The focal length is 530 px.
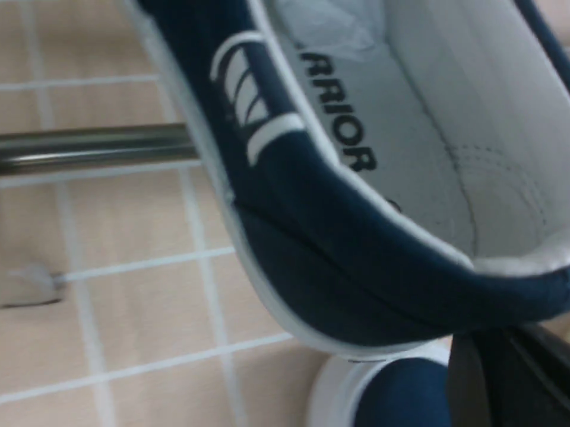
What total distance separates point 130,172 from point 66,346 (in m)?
0.07

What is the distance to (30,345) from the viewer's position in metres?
0.19

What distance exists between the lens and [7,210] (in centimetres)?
20.3

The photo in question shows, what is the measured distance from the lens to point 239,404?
208 mm

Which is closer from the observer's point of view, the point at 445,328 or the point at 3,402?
the point at 445,328

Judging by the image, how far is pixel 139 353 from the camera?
0.20 meters

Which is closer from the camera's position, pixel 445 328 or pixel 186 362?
pixel 445 328

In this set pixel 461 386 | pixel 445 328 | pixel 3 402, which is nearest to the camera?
pixel 445 328

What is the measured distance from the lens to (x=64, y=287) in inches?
7.90

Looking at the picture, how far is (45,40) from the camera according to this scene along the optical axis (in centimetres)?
22.1

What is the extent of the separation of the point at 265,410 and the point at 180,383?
0.115 ft

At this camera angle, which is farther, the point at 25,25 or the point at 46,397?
the point at 25,25

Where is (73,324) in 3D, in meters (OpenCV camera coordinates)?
(-0.079, 0.041, 0.200)

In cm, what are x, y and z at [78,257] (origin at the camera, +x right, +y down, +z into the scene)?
(-7.9, 1.7, 20.5)

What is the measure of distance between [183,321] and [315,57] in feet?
0.40

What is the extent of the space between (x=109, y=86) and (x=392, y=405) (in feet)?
0.56

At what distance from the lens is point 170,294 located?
0.694ft

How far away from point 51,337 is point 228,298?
0.220 ft

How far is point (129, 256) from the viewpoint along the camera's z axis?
211mm

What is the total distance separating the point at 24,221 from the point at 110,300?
4.4cm

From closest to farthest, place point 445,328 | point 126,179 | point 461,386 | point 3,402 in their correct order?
point 445,328, point 461,386, point 3,402, point 126,179

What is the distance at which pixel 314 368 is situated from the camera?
219 millimetres

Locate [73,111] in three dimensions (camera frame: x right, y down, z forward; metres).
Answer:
(-0.086, -0.042, 0.218)
